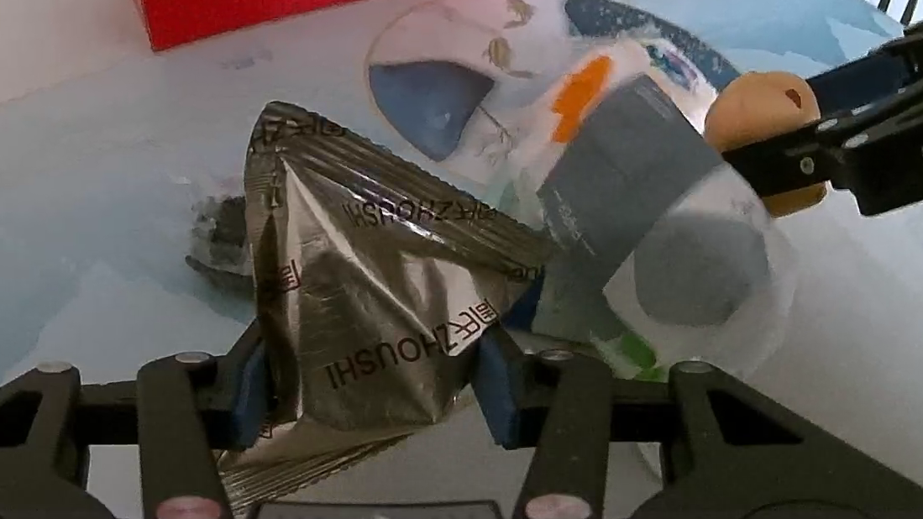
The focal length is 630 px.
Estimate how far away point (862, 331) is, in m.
0.208
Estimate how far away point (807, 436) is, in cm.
6.5
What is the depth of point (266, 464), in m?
0.121
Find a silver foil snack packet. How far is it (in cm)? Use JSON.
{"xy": [382, 270], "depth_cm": 12.5}
